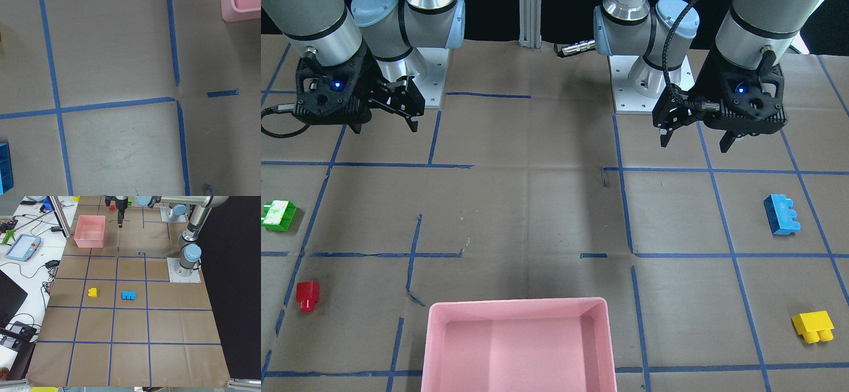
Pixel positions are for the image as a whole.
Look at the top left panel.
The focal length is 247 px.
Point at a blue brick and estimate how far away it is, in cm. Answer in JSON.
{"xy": [3, 168], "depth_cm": 48.4}
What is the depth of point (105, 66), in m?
0.481
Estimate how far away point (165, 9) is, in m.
0.467
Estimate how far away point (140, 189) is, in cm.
51.0
